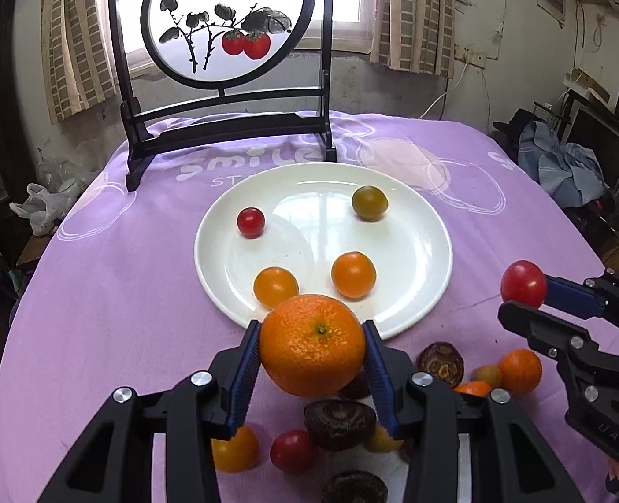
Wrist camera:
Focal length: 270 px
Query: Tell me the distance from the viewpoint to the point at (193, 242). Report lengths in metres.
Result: 0.287 m.
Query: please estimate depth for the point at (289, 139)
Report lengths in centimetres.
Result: 46.3 cm.
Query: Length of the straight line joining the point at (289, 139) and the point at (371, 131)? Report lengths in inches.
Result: 6.5 in.
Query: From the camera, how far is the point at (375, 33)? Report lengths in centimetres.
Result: 69.3 cm.
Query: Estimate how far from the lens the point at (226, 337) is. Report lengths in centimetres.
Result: 21.4 cm.
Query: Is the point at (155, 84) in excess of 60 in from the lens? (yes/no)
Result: No.
